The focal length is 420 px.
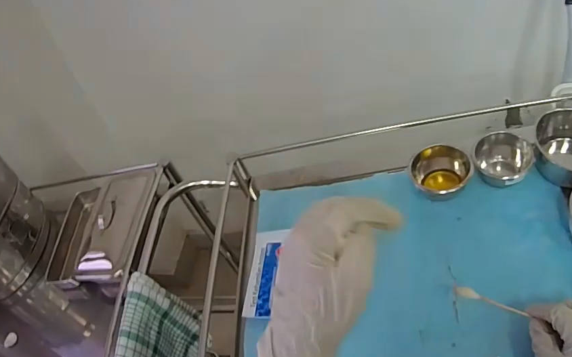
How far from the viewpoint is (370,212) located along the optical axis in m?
0.307

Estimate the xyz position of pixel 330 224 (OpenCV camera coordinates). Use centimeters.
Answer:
(3.2, 3.3, 29.6)

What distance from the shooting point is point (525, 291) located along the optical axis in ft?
1.295

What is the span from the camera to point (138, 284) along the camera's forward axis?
55.3 centimetres

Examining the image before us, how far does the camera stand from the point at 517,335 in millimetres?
378

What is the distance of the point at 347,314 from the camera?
27.0 centimetres

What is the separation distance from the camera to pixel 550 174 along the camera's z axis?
1.553ft

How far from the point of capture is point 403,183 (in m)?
0.559

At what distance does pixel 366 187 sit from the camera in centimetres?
57.6

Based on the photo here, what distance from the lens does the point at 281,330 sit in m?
0.289
